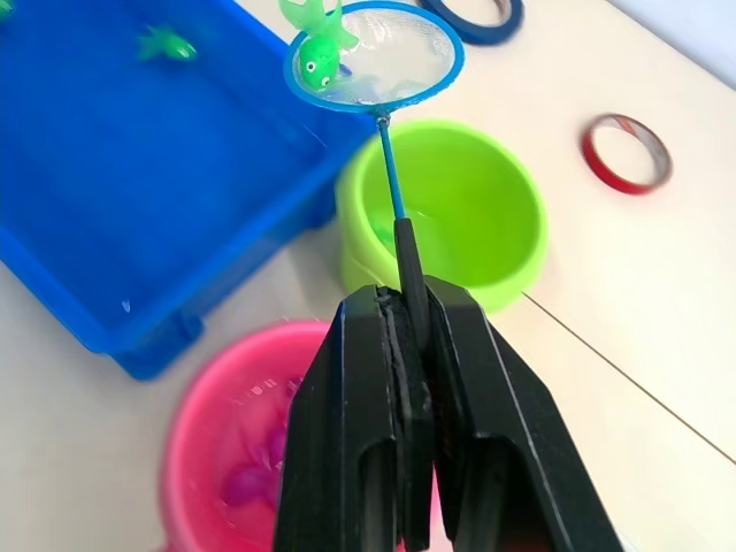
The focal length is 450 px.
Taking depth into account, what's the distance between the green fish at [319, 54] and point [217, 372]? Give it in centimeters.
15.3 cm
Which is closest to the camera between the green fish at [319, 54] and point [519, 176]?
the green fish at [319, 54]
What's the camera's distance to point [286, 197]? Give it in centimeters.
23.9 cm
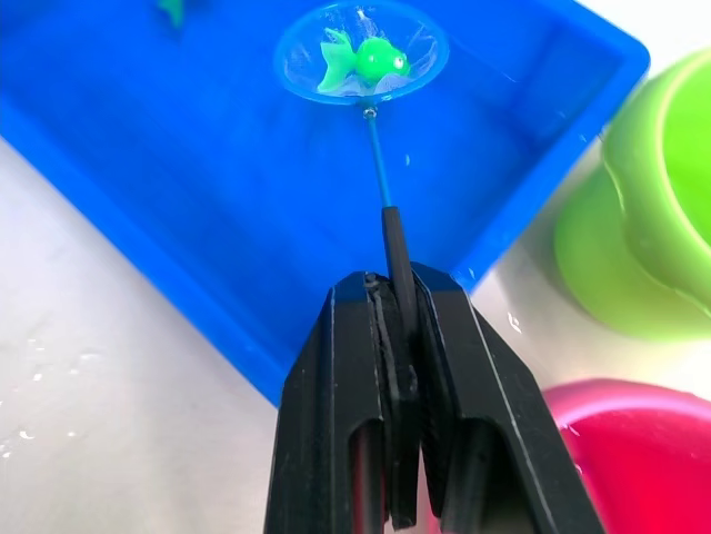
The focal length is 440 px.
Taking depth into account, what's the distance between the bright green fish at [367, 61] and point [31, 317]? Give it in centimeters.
19.2 cm
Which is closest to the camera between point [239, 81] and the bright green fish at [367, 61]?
the bright green fish at [367, 61]
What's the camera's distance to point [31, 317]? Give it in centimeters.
20.3 cm
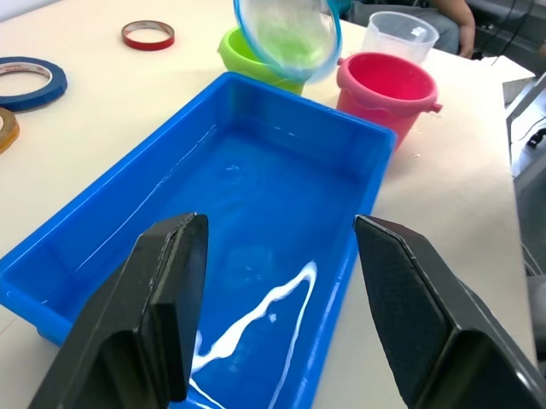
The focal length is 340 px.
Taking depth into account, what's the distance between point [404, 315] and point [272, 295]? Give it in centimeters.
18.1 cm
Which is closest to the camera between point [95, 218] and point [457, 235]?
point [95, 218]
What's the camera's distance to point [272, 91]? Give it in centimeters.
32.6 cm
